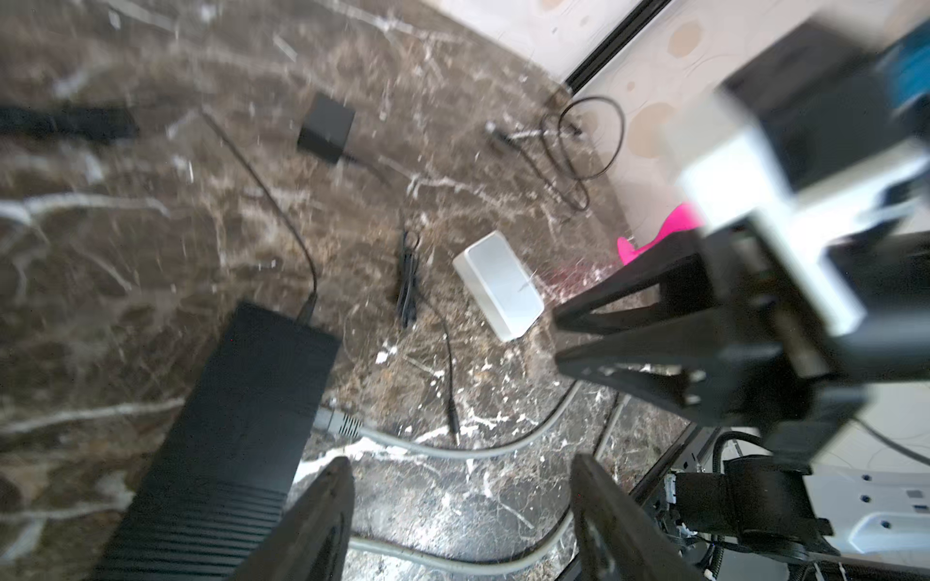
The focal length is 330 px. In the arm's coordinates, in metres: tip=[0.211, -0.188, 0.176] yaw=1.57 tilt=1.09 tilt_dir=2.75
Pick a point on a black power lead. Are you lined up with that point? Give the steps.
Black power lead: pixel (305, 315)
Spot straight below the gripper: (310, 480)
Offset right in the picture ~ -0.027 m
Offset up in the picture ~ 0.095 m
Picture right, in the arm's axes = (cos(yaw), sin(yaw)) = (cos(1.57), sin(1.57)) = (0.001, 1.000)
Picture up, in the arm's axes = (-sin(yaw), cos(yaw)) = (-1.000, 0.001)
Move = offset right * picture right + offset up * picture up = -0.027 * (0.001, 1.000) + 0.095 * (-1.000, 0.001) = (-0.095, -0.027) m
Goal = tip + move = (0.211, -0.188) + (-0.095, -0.027) = (0.116, -0.215) m
Distance to move = sqrt((-0.095)**2 + (-0.027)**2) = 0.099 m
Lined up (within 0.02 m)? 0.099 >= 0.02, so no
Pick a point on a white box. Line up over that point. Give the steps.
White box: pixel (488, 267)
Spot straight below the gripper: (310, 480)
Offset right in the picture ~ 0.137 m
Offset up in the picture ~ 0.184 m
Picture right, in the arm's axes = (cos(yaw), sin(yaw)) = (cos(1.57), sin(1.57)) = (0.001, 1.000)
Picture up, in the arm's axes = (-sin(yaw), cos(yaw)) = (-1.000, 0.001)
Move = offset right * picture right + offset up * picture up = 0.137 * (0.001, 1.000) + 0.184 * (-1.000, 0.001) = (-0.184, 0.137) m
Goal = tip + move = (0.211, -0.188) + (-0.184, 0.137) = (0.027, -0.051) m
Distance to move = sqrt((-0.184)**2 + 0.137**2) = 0.229 m
Lined up to begin with (within 0.02 m)? 0.229 >= 0.02, so no
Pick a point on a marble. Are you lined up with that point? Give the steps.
Marble: pixel (143, 235)
Spot straight below the gripper: (310, 480)
Offset right in the picture ~ -0.125 m
Offset up in the picture ~ 0.127 m
Picture right, in the arm's axes = (cos(yaw), sin(yaw)) = (cos(1.57), sin(1.57)) = (0.001, 1.000)
Picture up, in the arm's axes = (-sin(yaw), cos(yaw)) = (-1.000, 0.001)
Move = offset right * picture right + offset up * picture up = -0.125 * (0.001, 1.000) + 0.127 * (-1.000, 0.001) = (-0.127, -0.125) m
Goal = tip + move = (0.211, -0.188) + (-0.127, -0.125) = (0.084, -0.313) m
Distance to move = sqrt((-0.127)**2 + (-0.125)**2) = 0.178 m
Lined up (within 0.02 m)? 0.178 >= 0.02, so no
